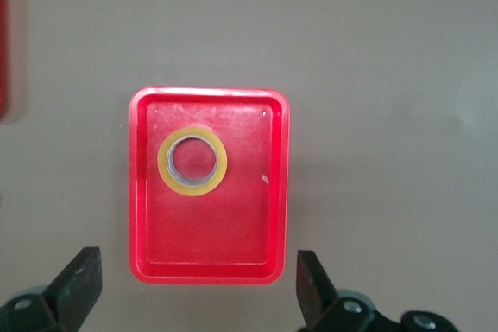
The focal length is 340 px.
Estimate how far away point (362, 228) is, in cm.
60.0
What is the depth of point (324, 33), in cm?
57.9
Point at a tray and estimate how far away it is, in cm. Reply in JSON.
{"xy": [204, 271], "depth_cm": 58.4}
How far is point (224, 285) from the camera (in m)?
0.601
